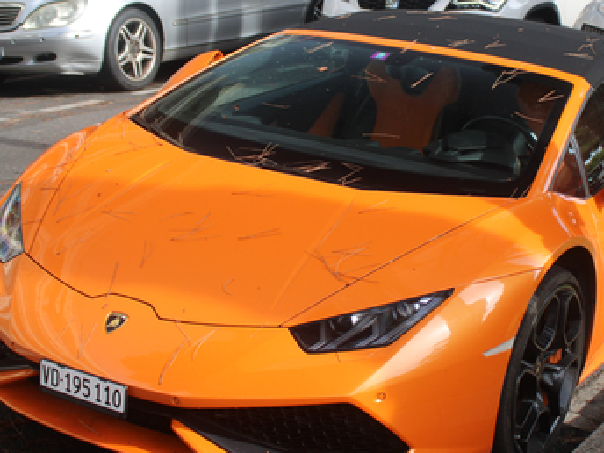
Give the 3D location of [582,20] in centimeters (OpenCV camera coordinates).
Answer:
(214, -158, 844)

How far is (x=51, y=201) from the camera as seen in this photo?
3.86 metres

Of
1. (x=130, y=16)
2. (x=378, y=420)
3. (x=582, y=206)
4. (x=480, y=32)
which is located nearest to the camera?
(x=378, y=420)

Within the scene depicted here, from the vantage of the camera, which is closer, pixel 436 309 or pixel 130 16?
pixel 436 309

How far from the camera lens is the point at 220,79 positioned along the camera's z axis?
4.67 m

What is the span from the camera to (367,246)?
338cm

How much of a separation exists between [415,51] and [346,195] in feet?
3.31

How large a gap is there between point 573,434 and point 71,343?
184 centimetres

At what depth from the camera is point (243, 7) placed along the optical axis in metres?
11.8

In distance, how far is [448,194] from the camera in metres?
3.72

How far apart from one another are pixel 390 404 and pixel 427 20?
90.5 inches

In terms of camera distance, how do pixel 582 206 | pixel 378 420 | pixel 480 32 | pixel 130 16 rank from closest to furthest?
pixel 378 420 → pixel 582 206 → pixel 480 32 → pixel 130 16

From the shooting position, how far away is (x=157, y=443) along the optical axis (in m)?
3.13

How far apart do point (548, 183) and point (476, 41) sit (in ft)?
3.10

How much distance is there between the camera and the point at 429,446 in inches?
125

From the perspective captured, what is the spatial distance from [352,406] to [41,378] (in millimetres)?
900

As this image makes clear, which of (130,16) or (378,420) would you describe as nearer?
(378,420)

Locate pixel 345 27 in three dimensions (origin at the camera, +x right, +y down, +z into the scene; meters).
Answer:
(0.18, -0.86, 4.78)

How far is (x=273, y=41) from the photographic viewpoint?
487 centimetres

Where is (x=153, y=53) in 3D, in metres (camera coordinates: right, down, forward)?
(-1.44, -1.68, 10.87)

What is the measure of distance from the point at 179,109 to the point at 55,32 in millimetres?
5813

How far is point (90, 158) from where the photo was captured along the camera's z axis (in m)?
4.15

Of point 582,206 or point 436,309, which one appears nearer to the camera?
point 436,309
